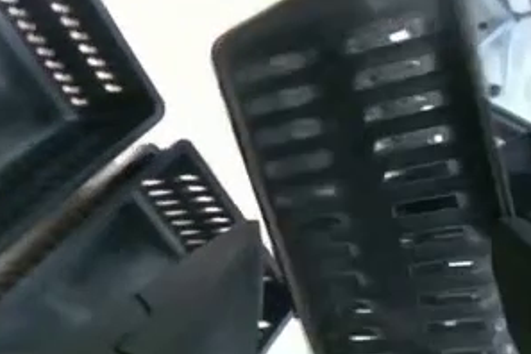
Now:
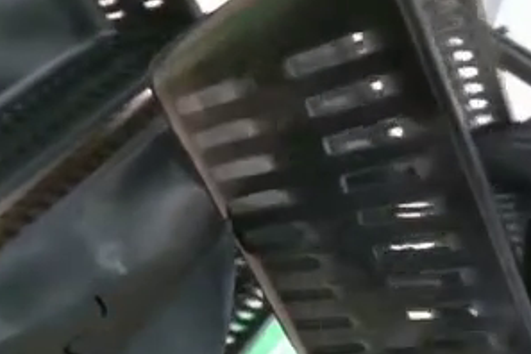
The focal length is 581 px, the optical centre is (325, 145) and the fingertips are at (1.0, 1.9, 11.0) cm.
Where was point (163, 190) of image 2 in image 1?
[129, 259]
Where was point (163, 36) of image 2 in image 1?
[124, 118]
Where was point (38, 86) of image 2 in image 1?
[6, 172]
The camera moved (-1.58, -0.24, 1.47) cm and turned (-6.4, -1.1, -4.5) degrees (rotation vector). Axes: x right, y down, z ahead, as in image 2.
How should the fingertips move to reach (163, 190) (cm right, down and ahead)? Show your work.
Match in image 1: (129, 259)
Lens distortion: small, but the point shifts too little to triangulate reliably
Depth ≈ 31.6 cm
Right of the camera = (x − centre x) × depth ÷ focal length = (163 − 325) × 31.6 ÷ 581 = -8.8 cm
Down from the camera = (y − centre y) × depth ÷ focal length = (190 − 145) × 31.6 ÷ 581 = 2.4 cm
Offset = (right, down, depth) − fingertips = (-8.8, 2.4, 31.6) − (1.0, 1.9, 11.0) = (-9.8, 0.5, 20.6) cm
If I closed now, would that point be between the fingertips? no
